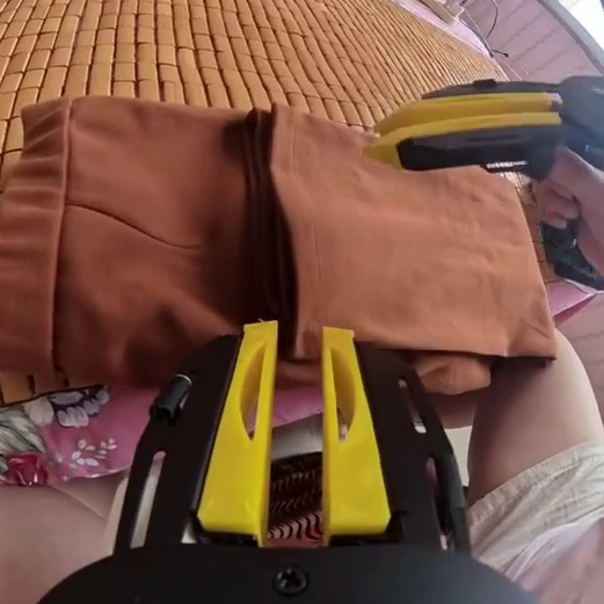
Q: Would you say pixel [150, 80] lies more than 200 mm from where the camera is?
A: yes
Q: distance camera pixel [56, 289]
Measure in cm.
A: roughly 14.4 cm
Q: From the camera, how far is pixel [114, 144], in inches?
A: roughly 7.4 in
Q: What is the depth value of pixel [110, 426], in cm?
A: roughly 19.8 cm
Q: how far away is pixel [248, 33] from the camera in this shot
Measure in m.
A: roughly 0.375 m
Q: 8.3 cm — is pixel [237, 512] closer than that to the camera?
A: yes
